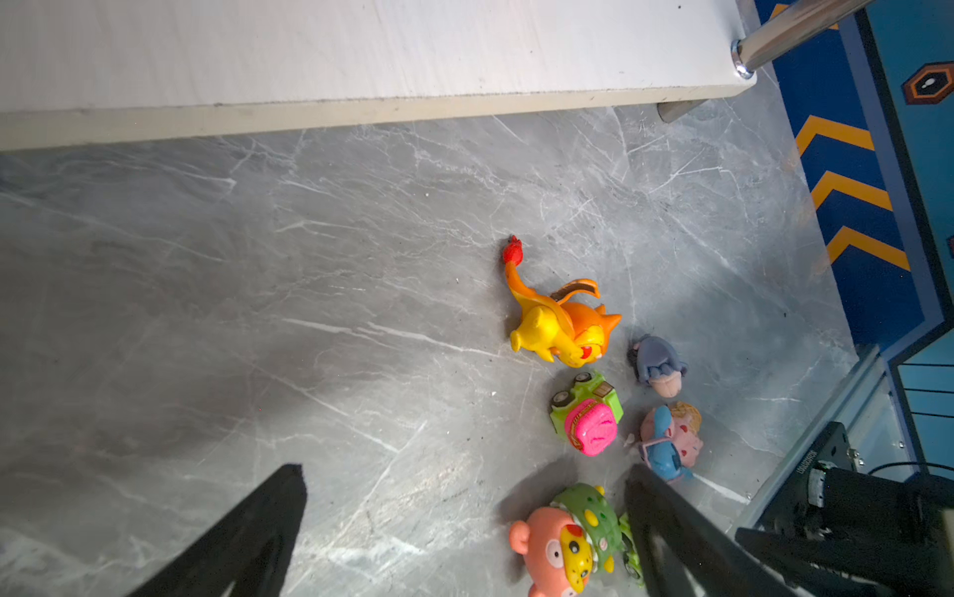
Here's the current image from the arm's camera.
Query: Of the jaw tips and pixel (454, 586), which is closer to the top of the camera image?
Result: the jaw tips
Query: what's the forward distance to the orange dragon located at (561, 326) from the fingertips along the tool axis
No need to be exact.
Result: 0.10 metres
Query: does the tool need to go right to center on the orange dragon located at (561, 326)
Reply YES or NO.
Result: YES
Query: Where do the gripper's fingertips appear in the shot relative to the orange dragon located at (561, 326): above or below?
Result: below
